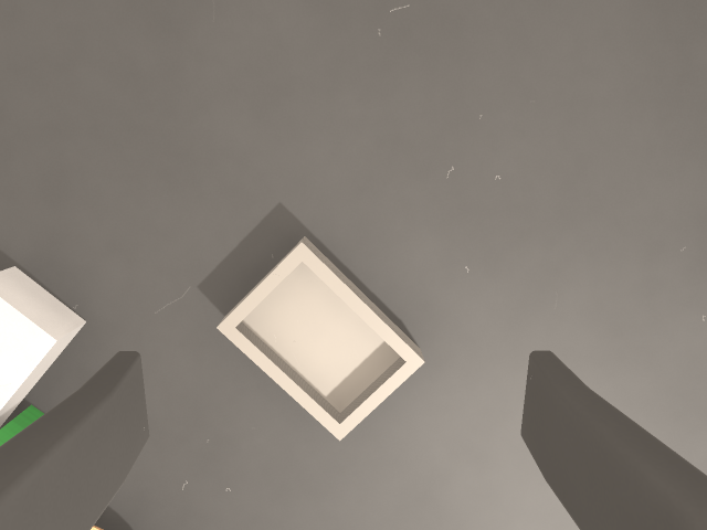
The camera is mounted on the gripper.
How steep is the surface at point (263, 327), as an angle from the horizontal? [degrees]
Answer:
0
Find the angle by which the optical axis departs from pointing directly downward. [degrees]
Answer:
11
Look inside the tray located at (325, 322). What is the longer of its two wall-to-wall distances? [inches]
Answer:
3
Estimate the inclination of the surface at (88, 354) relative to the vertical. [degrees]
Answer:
90
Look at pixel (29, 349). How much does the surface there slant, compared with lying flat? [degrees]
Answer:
0
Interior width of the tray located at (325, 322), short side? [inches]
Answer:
2
